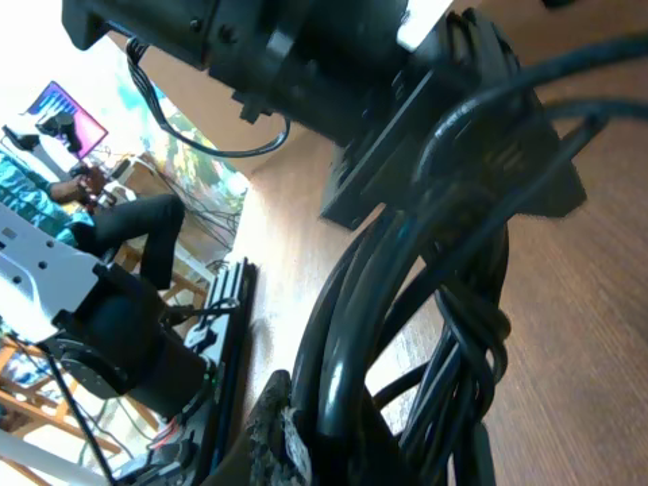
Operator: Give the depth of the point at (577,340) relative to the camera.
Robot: 10 inches.
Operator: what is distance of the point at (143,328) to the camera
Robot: 14 inches.
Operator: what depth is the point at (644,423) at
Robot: 8 inches.
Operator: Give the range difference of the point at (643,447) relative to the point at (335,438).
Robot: 5 inches.
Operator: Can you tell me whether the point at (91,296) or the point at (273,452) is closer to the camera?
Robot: The point at (273,452).
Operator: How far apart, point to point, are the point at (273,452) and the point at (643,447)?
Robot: 9 inches.
